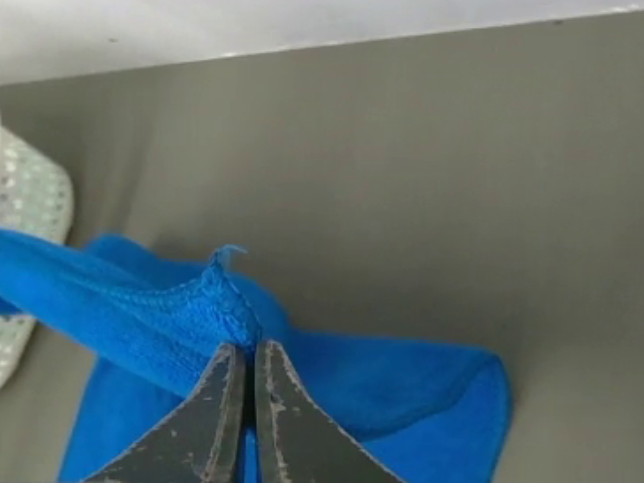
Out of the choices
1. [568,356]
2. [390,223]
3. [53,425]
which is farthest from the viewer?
[53,425]

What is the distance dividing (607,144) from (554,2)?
6.9cm

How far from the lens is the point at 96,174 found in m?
0.522

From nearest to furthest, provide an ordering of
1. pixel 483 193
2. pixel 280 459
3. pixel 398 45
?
pixel 280 459
pixel 483 193
pixel 398 45

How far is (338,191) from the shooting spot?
0.359 meters

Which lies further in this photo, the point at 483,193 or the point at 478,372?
the point at 483,193

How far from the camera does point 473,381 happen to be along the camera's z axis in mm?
274

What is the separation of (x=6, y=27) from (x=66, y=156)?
0.109 m

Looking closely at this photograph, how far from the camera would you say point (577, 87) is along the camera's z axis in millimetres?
294

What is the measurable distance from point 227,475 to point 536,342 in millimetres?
214

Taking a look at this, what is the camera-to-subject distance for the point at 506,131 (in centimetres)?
30.9

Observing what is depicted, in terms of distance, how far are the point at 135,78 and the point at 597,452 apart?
1.379ft

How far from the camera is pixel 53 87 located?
24.30 inches

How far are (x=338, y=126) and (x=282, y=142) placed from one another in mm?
41

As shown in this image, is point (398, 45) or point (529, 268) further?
point (398, 45)

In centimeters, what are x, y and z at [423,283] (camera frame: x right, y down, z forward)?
(4.5, 1.9, 31.1)

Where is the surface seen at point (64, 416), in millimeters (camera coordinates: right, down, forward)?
(-173, 118, 451)

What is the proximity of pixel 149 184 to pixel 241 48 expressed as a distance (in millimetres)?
111

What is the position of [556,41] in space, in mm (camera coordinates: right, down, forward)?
(100, -86, 308)

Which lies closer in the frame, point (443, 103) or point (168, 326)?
point (168, 326)

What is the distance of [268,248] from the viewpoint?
0.379 meters

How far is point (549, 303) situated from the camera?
0.273 meters

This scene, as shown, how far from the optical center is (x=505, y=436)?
266 mm
